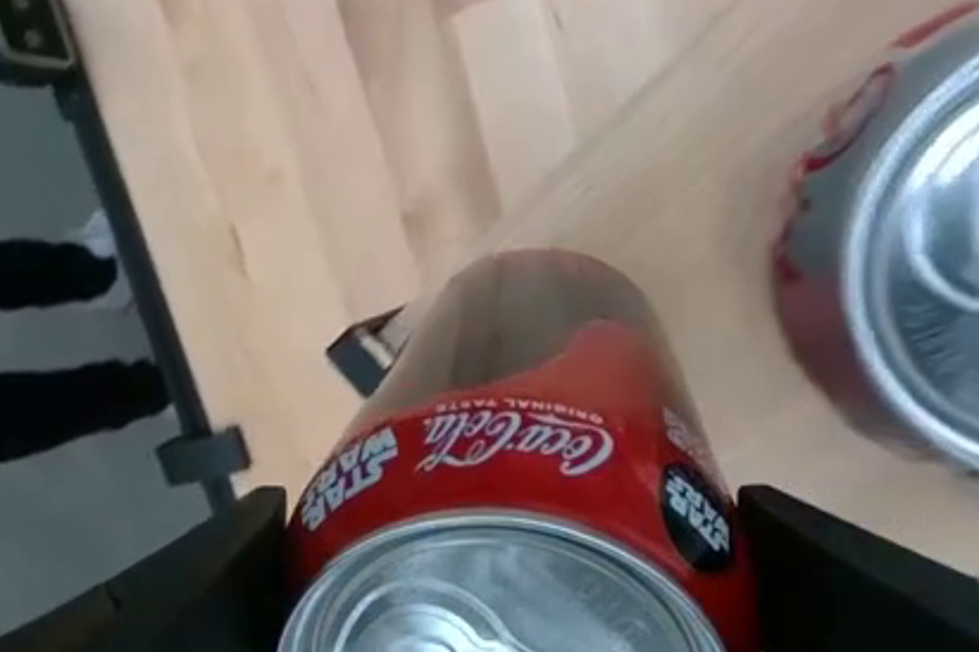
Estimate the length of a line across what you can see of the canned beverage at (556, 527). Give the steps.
Actual size ≈ 5.3 cm
Endpoints: (289, 527), (734, 527)
Size in the image = 734 − 289 = 445 px
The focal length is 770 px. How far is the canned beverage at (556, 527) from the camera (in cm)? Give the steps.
Distance from the camera = focal length × actual size ÷ size in the image = 770 × 5.3 ÷ 445 = 9.2 cm
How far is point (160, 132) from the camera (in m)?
0.411
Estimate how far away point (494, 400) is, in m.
0.091
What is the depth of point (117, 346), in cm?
133.5
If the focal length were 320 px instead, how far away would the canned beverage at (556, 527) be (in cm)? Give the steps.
Distance from the camera = focal length × actual size ÷ size in the image = 320 × 5.3 ÷ 445 = 3.8 cm
